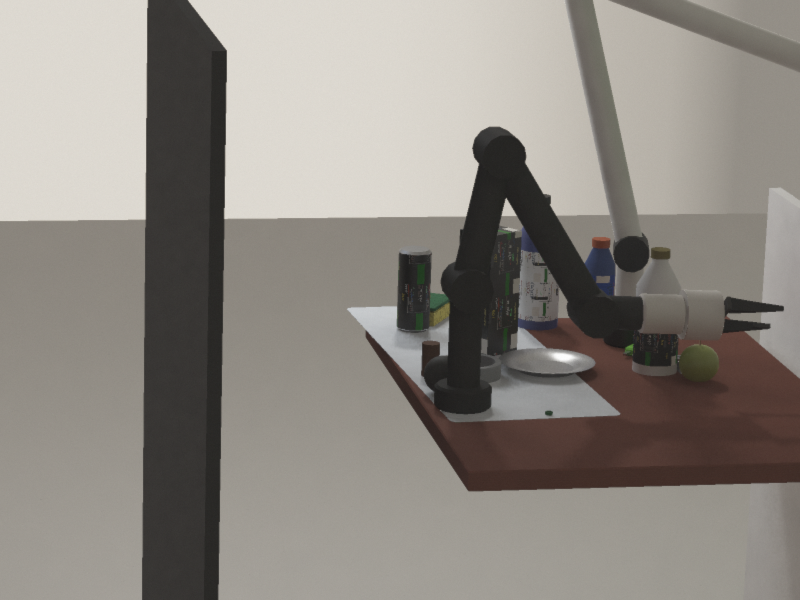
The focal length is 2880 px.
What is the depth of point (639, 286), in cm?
441.9
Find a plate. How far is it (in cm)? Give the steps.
Location: (547, 362)
Opposite edges: (501, 363), (594, 363)
Size in pixels = 594 - 501 = 93 px
Actual size ≈ 14.5 cm
Depth = focal length × actual size / size in pixels = 2880 × 14.5 / 93 = 449.0 cm
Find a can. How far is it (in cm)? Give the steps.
Location: (414, 289)
Opposite edges: (412, 332), (415, 246)
Size in pixels = √((415 - 412)² + (332 - 246)²) = 86 px
Actual size ≈ 14.0 cm
Depth = focal length × actual size / size in pixels = 2880 × 14.0 / 86 = 468.8 cm
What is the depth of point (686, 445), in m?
4.076
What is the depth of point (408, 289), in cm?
462.0
